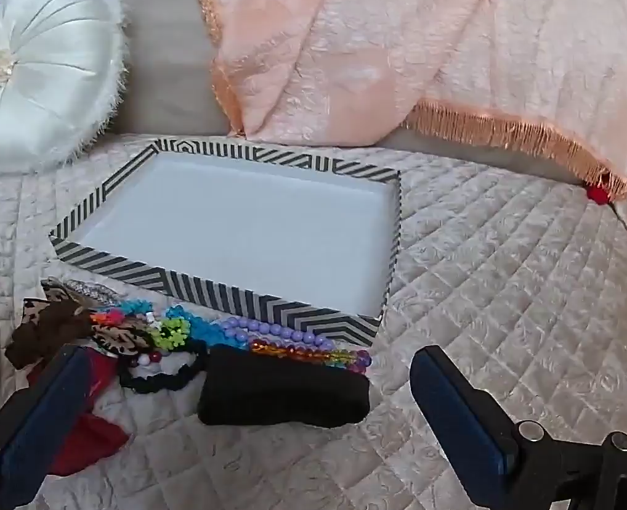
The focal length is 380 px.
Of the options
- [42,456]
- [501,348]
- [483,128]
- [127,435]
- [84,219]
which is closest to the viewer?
[42,456]

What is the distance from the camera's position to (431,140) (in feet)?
1.77

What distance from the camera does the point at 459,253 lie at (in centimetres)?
38.8

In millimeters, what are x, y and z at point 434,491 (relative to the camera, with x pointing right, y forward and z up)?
(85, 203, -151)

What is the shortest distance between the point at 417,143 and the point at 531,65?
226 mm

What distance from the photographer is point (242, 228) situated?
0.40 m

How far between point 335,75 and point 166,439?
1.626 feet

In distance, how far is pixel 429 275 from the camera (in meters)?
0.36

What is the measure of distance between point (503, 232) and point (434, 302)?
162 millimetres

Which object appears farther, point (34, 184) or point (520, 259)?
point (34, 184)

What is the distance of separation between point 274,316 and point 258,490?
0.13 m

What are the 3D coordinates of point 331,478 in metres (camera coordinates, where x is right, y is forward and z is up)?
(0.016, 0.210, -0.140)

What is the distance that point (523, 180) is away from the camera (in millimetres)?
527

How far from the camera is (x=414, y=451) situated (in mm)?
226

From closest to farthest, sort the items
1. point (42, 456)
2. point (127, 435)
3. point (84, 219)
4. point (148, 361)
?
point (42, 456) < point (127, 435) < point (148, 361) < point (84, 219)

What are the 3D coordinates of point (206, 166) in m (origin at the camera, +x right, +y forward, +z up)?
(-0.141, 0.486, 0.118)

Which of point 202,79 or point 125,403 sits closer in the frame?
point 125,403

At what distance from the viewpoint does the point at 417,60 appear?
46.0 cm

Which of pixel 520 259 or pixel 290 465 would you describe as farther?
pixel 520 259

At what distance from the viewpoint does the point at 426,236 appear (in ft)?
1.34

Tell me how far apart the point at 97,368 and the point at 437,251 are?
1.101 feet

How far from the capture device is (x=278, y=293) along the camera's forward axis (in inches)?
12.89

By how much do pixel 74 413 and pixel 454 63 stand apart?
21.85 inches
